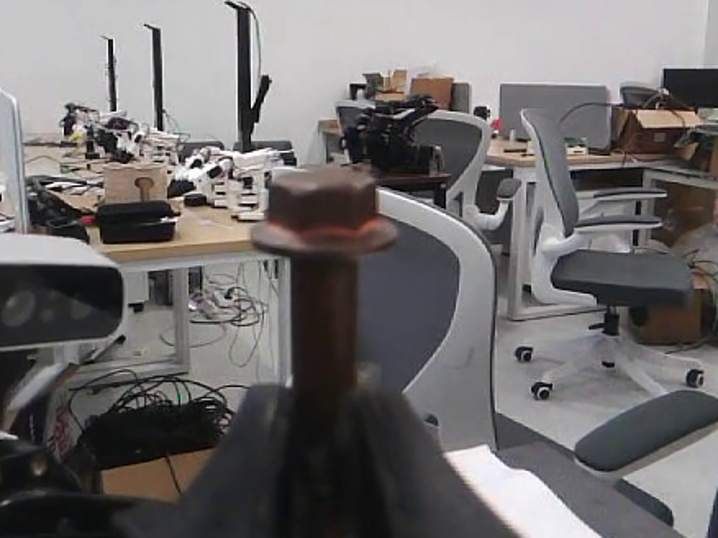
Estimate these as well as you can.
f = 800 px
> What is the distance between the camera and the spot at pixel (25, 46)?
approximately 14.0 ft
> Tell me how far into the scene the spot at pixel (154, 376) sits, measured from the camera.
approximately 9.5 ft
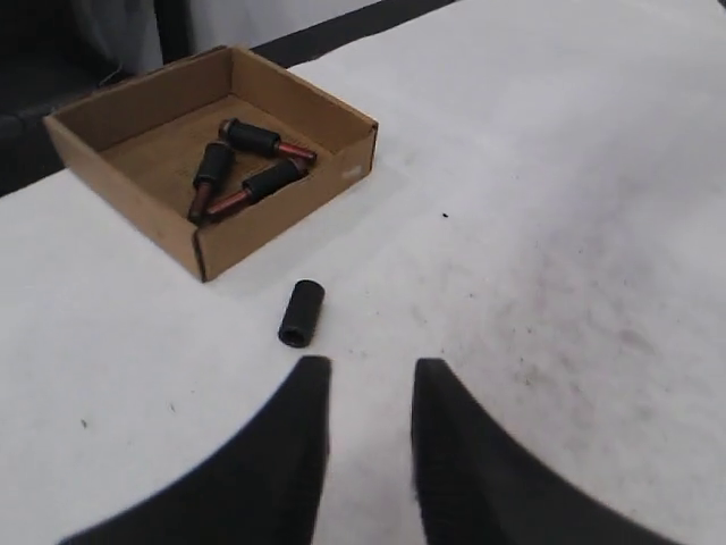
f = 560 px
> What is the distance between the camera and the spot at pixel (168, 427)?
approximately 0.9 ft
> Tell me how far into the scene the spot at pixel (326, 223) sits, measured from the camera.
approximately 1.2 ft
